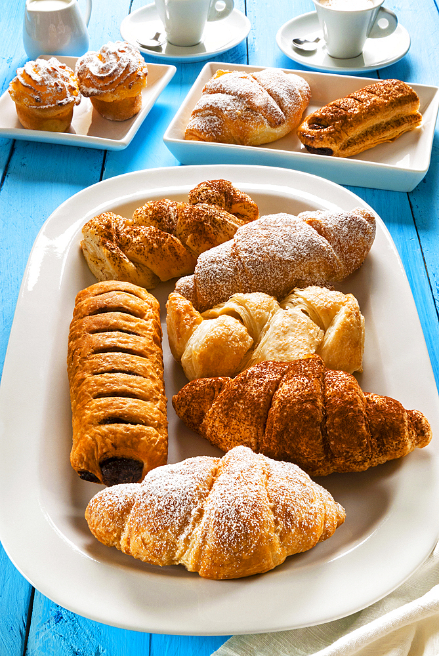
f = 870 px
A gripper closing on the chocolate filled puff pastry near column 116, row 383 needs an opening of about 2.1 inches.
The length of the puff pastry with cream near column 266, row 332 is about 4.6 inches.
In real life, the white saucer near column 332, row 65 is about 5.1 inches long.
